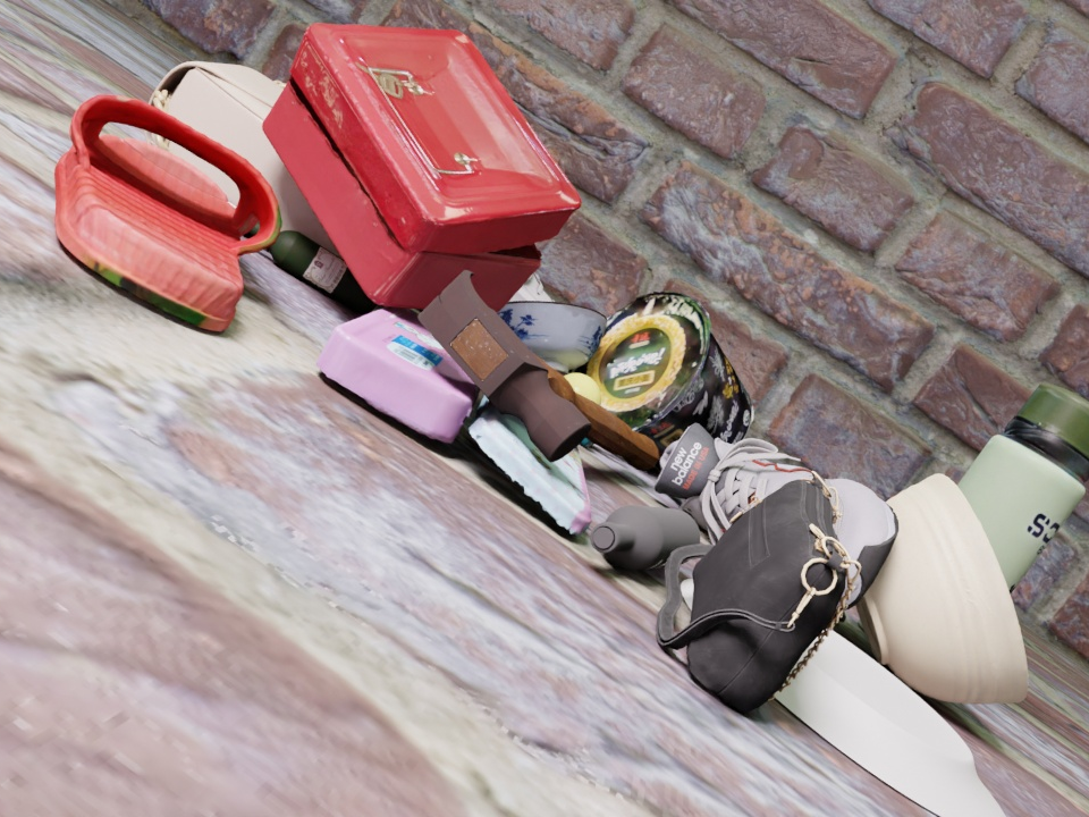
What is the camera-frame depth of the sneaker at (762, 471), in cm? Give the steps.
Opposite edges: (662, 454), (887, 557)
Actual size across the line of sight ≈ 17.0 cm
Size in pixels = √((887 - 662)² + (557 - 454)²) = 247 px
Focal length ≈ 1040 px
Distance from the camera = focal length · actual size / size in pixels = 1040 · 17.0 / 247 = 71.6 cm
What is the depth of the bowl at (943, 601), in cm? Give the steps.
Opposite edges: (928, 475), (1015, 703)
Actual size across the line of sight ≈ 15.8 cm
Size in pixels = √((1015 - 928)² + (703 - 475)²) = 244 px
Distance from the camera = focal length · actual size / size in pixels = 1040 · 15.8 / 244 = 67.3 cm
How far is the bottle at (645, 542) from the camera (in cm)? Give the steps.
Opposite edges: (589, 537), (701, 536)
Actual size across the line of sight ≈ 5.3 cm
Size in pixels = √((701 - 589)² + (537 - 536)²) = 112 px
Distance from the camera = focal length · actual size / size in pixels = 1040 · 5.3 / 112 = 49.2 cm
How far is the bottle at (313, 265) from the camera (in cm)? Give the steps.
Opposite edges: (271, 243), (374, 304)
Actual size across the line of sight ≈ 7.6 cm
Size in pixels = √((374 - 271)² + (304 - 243)²) = 120 px
Distance from the camera = focal length · actual size / size in pixels = 1040 · 7.6 / 120 = 65.9 cm
